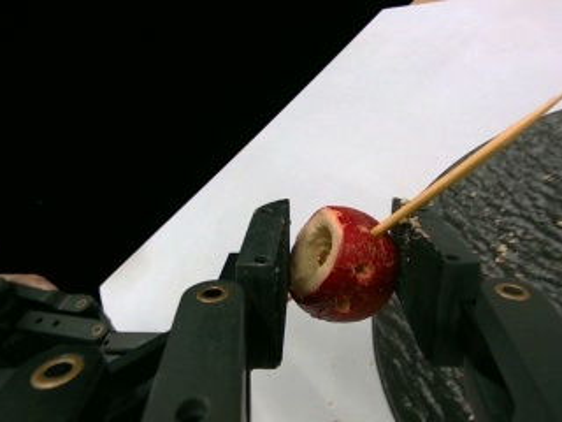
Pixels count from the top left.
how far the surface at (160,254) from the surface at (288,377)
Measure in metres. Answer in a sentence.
The actual distance between the surface at (160,254) and the surface at (288,377) is close to 0.260 m.
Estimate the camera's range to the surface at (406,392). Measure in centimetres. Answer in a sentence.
Measured from the camera, the surface at (406,392) is 15.8 cm away.
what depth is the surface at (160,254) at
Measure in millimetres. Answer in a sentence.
The distance between the lens and the surface at (160,254) is 442 mm.
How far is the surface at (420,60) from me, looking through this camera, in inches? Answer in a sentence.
In this image, the depth of the surface at (420,60) is roughly 14.3 in.
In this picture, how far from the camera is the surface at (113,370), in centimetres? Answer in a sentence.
Along the camera's viewing axis, the surface at (113,370) is 6.5 cm out.
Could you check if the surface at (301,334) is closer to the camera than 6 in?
nope
